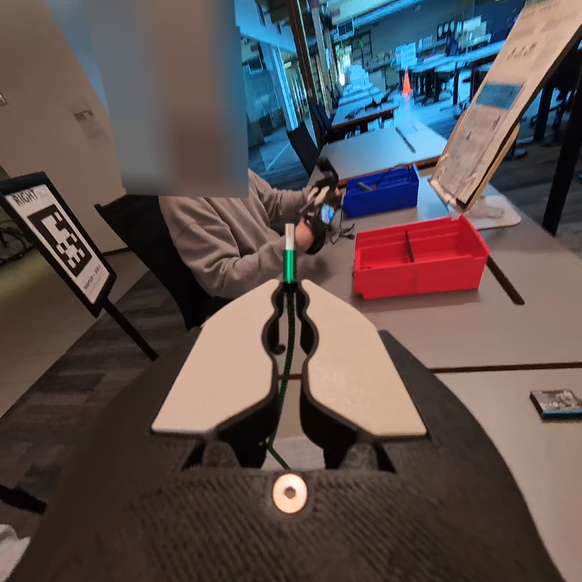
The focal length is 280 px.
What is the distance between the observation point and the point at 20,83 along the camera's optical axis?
316.3 cm

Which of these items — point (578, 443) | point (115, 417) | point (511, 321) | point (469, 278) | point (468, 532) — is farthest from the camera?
point (469, 278)

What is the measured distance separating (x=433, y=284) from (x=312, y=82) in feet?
17.817

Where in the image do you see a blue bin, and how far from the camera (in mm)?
(381, 192), 1086 mm

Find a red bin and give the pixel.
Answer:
(417,257)

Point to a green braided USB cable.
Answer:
(288,264)

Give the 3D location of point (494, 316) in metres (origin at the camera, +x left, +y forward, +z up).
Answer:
(-0.421, 0.579, -0.053)

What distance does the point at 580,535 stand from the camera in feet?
0.980

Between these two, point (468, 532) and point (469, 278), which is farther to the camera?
point (469, 278)

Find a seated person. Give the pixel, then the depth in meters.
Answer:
[224, 239], 0.837 meters

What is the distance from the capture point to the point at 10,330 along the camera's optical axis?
3.189 meters

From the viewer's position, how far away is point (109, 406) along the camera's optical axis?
0.226 feet

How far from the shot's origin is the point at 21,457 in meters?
1.617

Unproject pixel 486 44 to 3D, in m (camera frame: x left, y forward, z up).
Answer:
(-3.227, 4.759, 4.056)

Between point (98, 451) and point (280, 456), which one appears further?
point (280, 456)

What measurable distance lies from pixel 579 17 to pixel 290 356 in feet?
2.977

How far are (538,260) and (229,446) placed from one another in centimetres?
86.9

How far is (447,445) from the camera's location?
6.1 centimetres

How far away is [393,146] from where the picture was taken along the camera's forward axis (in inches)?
70.57

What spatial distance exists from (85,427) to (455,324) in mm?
2030

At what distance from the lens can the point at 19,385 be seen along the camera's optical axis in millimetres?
2233
